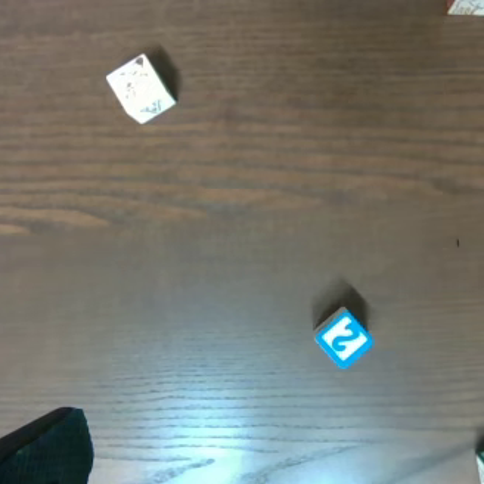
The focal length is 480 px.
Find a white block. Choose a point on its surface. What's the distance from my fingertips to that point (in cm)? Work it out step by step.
Where the fingertips would meet: at (300, 435), depth ≈ 9.5 cm
White block: at (135, 81), depth ≈ 31.9 cm
Ahead = object depth - fingertip depth = 31.9 - 9.5 = 22.4 cm
Right of the fingertips ≈ -11.3 cm
Down from the fingertips ≈ -15.7 cm
Straight-line distance = √(ahead² + right² + down²) = √(22.4² + (-11.3)² + (-15.7)²) = 29.6 cm
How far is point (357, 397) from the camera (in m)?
0.358
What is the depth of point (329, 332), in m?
0.325
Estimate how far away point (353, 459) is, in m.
0.359
